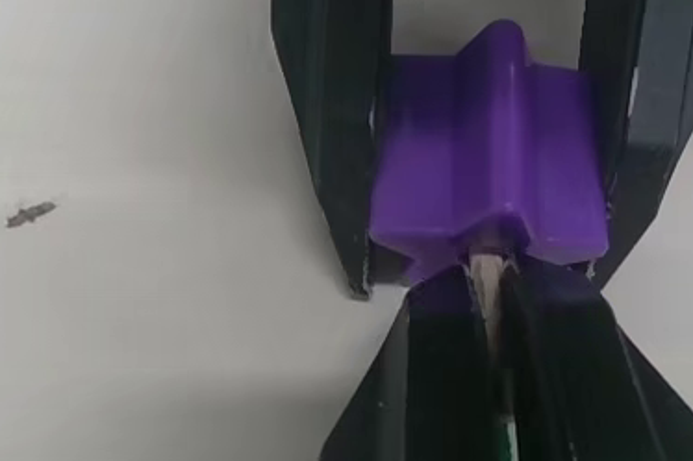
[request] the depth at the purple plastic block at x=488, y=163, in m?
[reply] 0.089 meters.
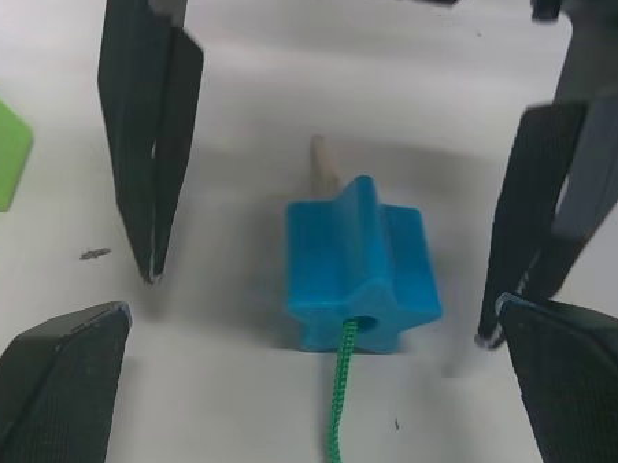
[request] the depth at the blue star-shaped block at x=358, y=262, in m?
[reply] 0.105 meters.
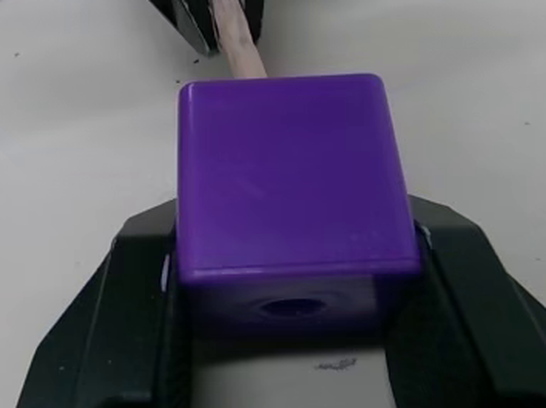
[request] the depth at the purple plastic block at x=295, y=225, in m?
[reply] 0.071 meters.
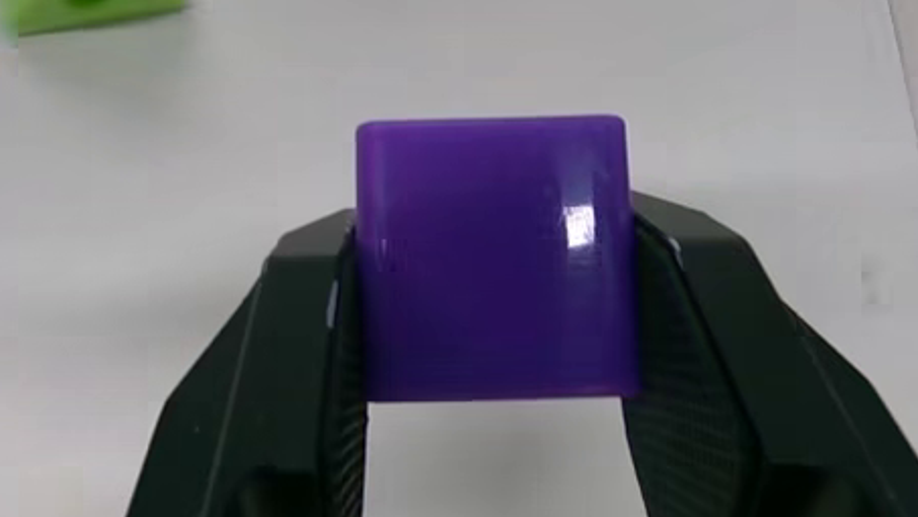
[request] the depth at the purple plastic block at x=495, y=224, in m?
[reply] 0.083 meters.
